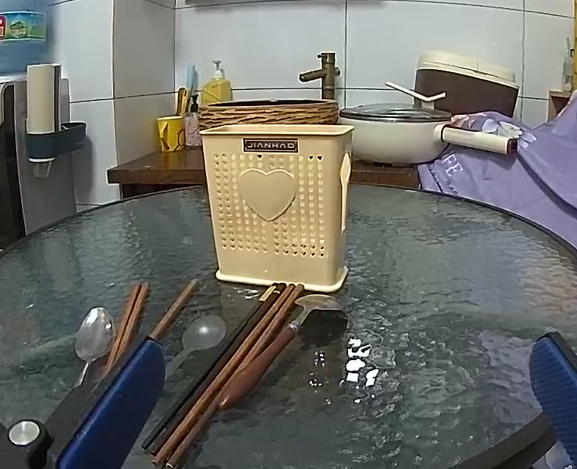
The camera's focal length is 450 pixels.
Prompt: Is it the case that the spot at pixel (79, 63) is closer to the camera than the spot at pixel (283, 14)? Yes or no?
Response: Yes.

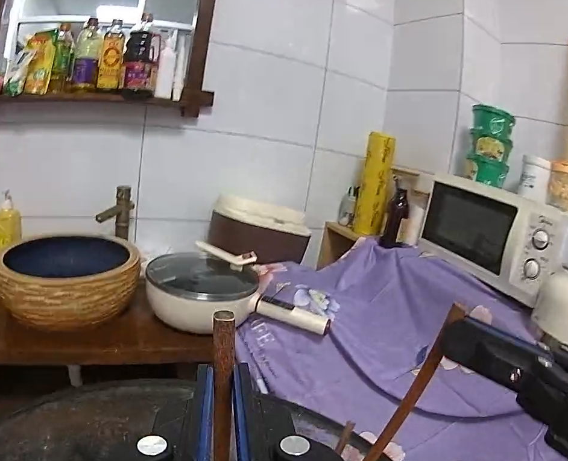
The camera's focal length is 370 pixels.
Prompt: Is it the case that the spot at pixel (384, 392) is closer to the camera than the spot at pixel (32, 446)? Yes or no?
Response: No.

